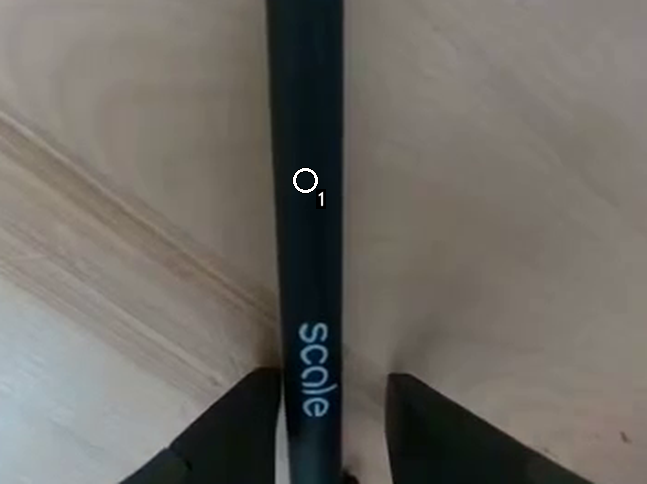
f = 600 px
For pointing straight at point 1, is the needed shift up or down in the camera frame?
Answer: up
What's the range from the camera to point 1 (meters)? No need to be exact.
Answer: 0.08
